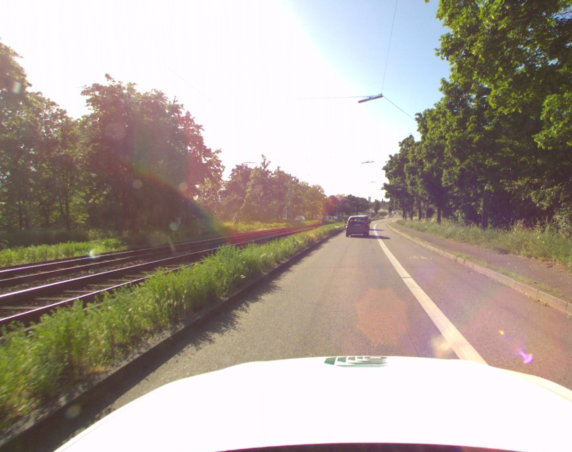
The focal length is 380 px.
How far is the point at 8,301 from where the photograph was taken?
300 inches

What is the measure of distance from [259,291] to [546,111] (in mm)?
9599

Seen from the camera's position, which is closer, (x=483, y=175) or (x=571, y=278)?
(x=571, y=278)

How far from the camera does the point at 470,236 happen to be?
1768 centimetres

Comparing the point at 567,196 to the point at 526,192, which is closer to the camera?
the point at 567,196

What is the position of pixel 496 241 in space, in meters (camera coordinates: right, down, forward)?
(8.49, 0.64, 14.10)

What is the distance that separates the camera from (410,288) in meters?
7.48

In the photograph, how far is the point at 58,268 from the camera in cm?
1278

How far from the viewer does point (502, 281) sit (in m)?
8.13

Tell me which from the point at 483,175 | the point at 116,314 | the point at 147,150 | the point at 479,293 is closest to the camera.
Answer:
the point at 116,314

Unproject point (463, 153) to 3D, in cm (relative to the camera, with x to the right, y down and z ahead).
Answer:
(850, -339, 1684)

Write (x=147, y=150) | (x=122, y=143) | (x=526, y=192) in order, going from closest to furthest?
(x=526, y=192) < (x=147, y=150) < (x=122, y=143)

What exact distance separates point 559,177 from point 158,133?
25.9 metres

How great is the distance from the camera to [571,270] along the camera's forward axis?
7.70m

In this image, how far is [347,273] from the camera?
31.7 feet

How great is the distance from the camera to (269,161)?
65653 mm

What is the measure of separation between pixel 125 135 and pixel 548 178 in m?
28.8

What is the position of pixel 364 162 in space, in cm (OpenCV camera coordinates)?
(997, -776, 4590)

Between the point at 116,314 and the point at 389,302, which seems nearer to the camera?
the point at 116,314

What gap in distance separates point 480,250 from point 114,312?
42.1 ft

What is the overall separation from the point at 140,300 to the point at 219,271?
2.26 metres

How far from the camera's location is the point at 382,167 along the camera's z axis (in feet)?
139

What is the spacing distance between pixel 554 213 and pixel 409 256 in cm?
1475
